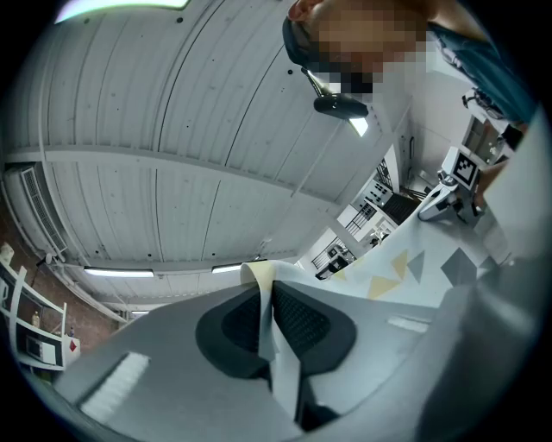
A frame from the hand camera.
**Question:** How far away does the spot at pixel (178, 243) sit from the point where this was shot? I need it in feet.
**Answer:** 6.0 feet

**Question:** Guess how far the spot at pixel (176, 173) is from the lens. I need it in feet.
**Answer:** 4.0 feet

**Question:** Guess how far the spot at pixel (311, 216) is from the lens. I need it in feet.
**Answer:** 10.1 feet

**Question:** Please tell me the depth of the spot at pixel (162, 187) as seen from the camera. I need it in feet.
**Answer:** 4.0 feet

**Question:** Distance of the spot at pixel (294, 158) from the lens? I need it in feet.
**Answer:** 5.7 feet

**Question:** What's the camera depth reading for the spot at pixel (218, 253)? I need it in feet.
**Answer:** 8.0 feet

**Question:** Give me the depth of the spot at pixel (190, 255). I need it in feet.
**Answer:** 7.0 feet

**Question:** What's the as-the-crow-flies distance from the spot at pixel (178, 243) to the spot at pixel (162, 187)? I need it in feet.
**Answer:** 3.3 feet

